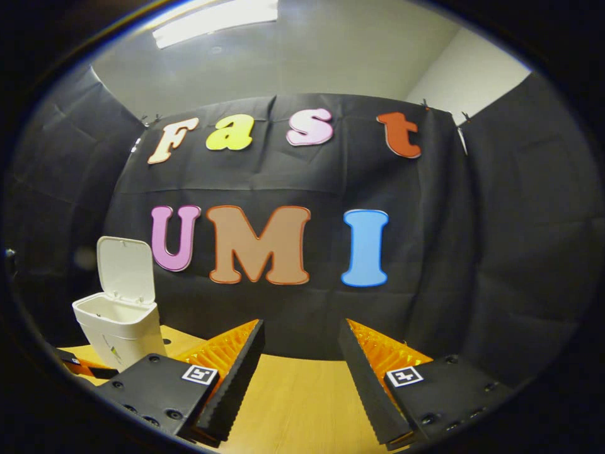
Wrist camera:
The range from the camera to the spot at pixel x=433, y=294 is 58.3 cm.
The range from the camera to the spot at pixel x=302, y=306 is 62.5 cm.
The range from the camera to the spot at pixel x=274, y=208 is 69.4 cm.
The range from the camera to the spot at pixel x=451, y=277 is 58.4 cm.
The range from the camera to the spot at pixel x=345, y=135 is 73.8 cm.
The range from the camera to the spot at pixel x=346, y=121 is 76.1 cm.
The straight-line distance between the spot at pixel x=433, y=294 and the spot at pixel x=345, y=135 is 74.4 cm.
From the lens, the spot at pixel x=237, y=378 is about 7.1 cm away.
